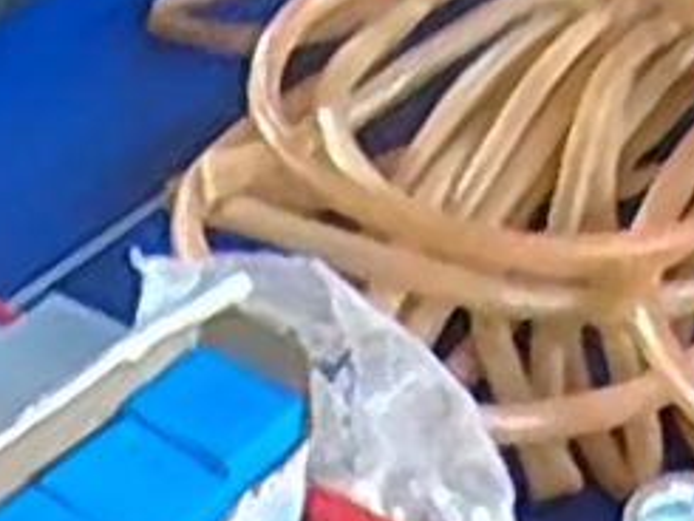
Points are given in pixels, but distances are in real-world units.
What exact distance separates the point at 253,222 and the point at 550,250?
0.620ft

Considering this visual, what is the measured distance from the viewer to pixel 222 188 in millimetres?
1301

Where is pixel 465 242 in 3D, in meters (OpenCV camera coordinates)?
(0.075, -0.012, 1.269)

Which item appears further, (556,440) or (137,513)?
(556,440)

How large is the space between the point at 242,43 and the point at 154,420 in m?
0.676

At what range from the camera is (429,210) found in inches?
50.52

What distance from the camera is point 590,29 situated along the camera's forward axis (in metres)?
1.464

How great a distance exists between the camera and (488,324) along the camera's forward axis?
4.132ft

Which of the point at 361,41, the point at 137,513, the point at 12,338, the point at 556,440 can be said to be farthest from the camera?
the point at 361,41

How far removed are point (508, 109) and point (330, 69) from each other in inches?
6.62

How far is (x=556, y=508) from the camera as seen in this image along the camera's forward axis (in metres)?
1.181

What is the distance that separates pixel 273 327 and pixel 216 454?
2.66 inches

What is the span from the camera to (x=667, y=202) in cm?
141.9

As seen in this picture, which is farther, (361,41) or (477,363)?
(361,41)

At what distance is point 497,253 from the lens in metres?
1.265

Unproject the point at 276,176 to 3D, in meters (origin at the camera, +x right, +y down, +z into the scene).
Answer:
(-0.045, -0.053, 1.285)

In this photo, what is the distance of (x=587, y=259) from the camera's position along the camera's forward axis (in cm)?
125.8

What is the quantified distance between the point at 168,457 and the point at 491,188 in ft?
1.584

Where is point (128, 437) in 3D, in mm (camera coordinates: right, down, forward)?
(-96, 78, 892)

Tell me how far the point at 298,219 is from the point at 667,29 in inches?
16.25

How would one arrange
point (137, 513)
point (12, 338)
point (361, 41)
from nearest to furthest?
point (137, 513), point (12, 338), point (361, 41)

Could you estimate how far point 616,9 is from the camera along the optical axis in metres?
1.519

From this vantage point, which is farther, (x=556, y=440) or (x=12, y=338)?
(x=556, y=440)
